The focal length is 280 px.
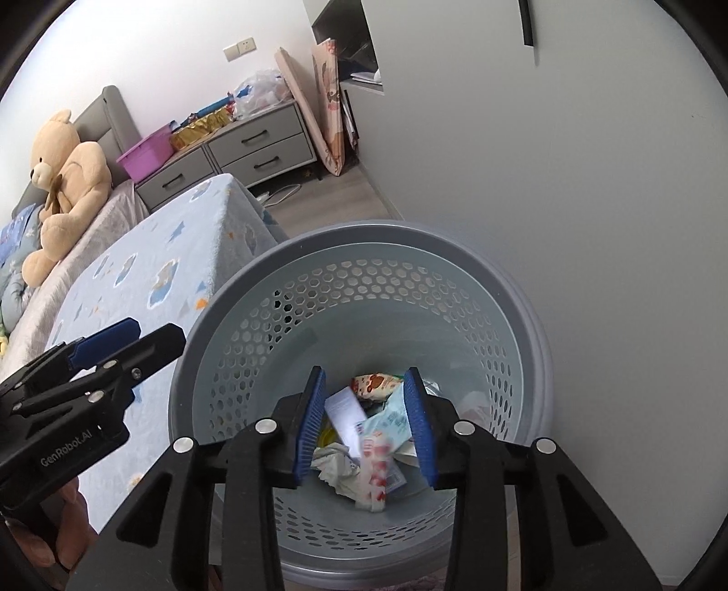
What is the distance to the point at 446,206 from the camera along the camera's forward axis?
0.506 m

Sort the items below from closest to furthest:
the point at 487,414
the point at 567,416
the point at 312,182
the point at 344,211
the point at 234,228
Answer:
the point at 487,414
the point at 567,416
the point at 234,228
the point at 344,211
the point at 312,182

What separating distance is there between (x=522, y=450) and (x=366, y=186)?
126.4 cm

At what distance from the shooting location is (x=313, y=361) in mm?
324

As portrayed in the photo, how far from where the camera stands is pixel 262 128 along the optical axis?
1028 millimetres

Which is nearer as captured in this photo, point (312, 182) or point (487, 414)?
point (487, 414)

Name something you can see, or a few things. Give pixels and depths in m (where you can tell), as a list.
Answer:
- grey perforated trash basket (523, 328): 0.141 m
- teddy bear (68, 173)

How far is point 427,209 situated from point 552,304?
0.407 meters

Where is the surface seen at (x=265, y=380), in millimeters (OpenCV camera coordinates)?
(-102, 79, 270)

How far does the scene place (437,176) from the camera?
0.487m

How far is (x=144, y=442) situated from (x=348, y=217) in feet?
3.392

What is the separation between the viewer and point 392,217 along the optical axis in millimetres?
998

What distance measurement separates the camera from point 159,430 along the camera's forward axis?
0.176 meters

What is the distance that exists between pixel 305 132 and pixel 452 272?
1.243m

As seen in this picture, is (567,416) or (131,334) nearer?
(131,334)

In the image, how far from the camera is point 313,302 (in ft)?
0.920

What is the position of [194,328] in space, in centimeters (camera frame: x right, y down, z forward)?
(-14.1, 2.0, 20.0)

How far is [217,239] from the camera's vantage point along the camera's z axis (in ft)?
1.109
